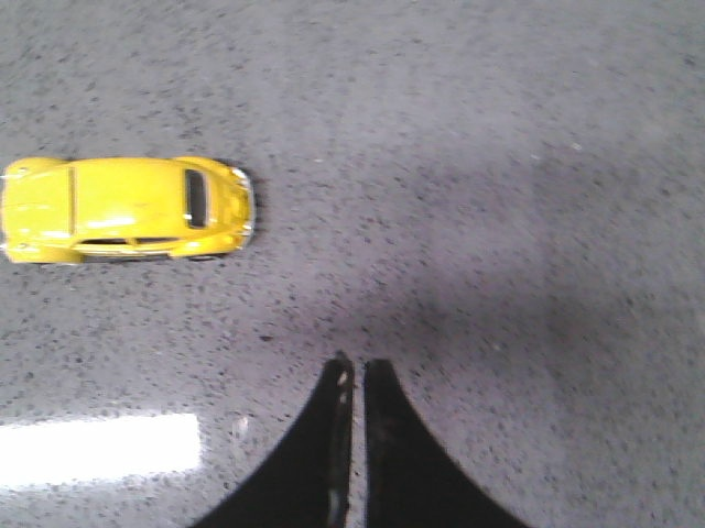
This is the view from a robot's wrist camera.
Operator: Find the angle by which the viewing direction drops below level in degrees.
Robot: 79 deg
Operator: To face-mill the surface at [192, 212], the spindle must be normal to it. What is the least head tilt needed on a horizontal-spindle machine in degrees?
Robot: 57 deg
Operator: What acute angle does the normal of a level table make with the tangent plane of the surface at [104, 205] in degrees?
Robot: 85 deg
